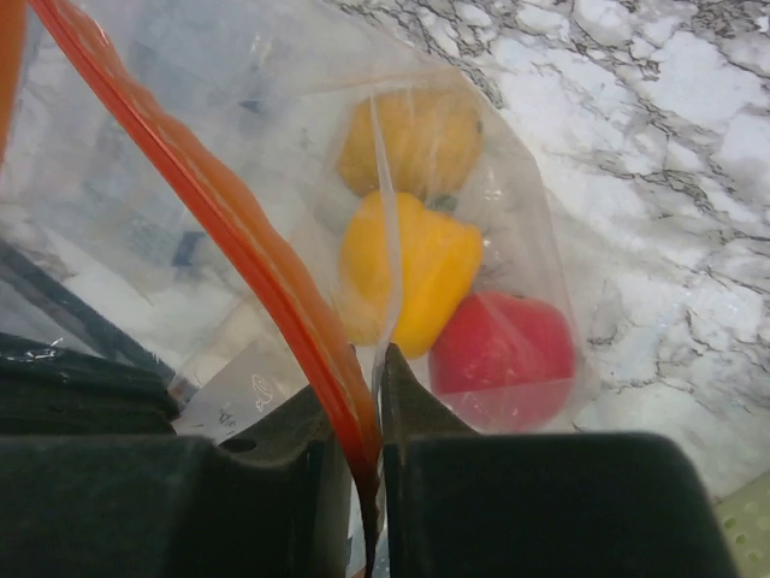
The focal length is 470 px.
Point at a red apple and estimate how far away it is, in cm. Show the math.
Location: (501, 361)
Edge pixels: (431, 349), (573, 376)
Size in the image = sqrt((573 - 431)^2 + (376 - 349)^2) = 145 px
Physical size: about 7.3 cm
Depth = focal length * physical size / size in the image = 470 * 7.3 / 145 = 23.7 cm
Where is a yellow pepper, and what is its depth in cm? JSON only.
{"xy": [442, 249], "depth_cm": 23.6}
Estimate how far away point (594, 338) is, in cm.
29.8
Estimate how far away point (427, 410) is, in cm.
9.0
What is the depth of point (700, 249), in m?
0.277
